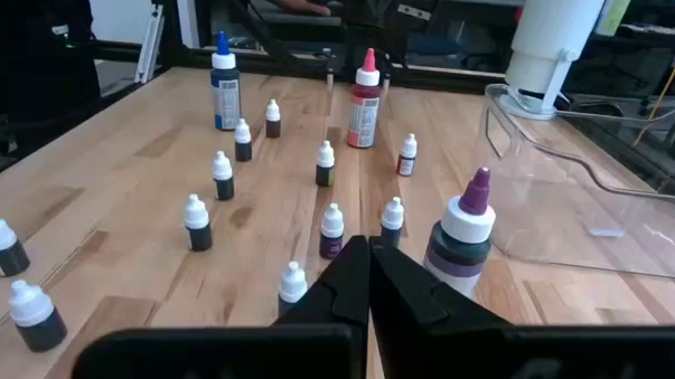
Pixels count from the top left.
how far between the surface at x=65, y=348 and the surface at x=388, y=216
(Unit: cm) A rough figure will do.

22

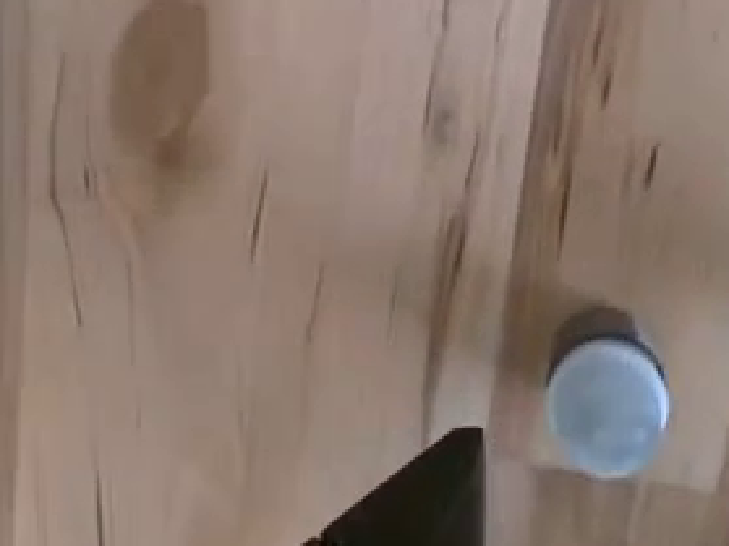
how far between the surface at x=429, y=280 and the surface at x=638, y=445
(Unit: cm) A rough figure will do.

5

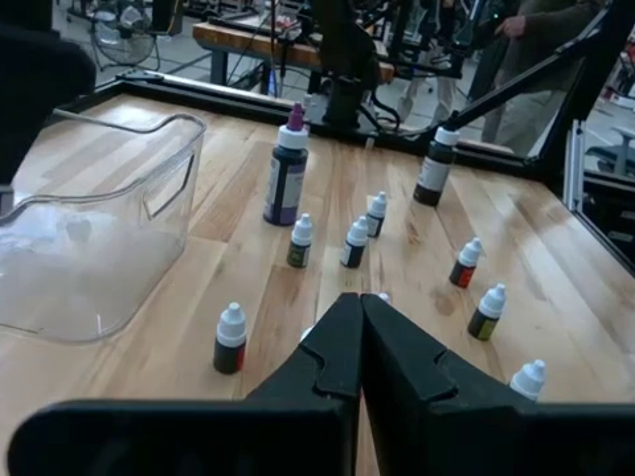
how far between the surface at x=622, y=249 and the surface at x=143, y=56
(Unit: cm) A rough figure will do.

378

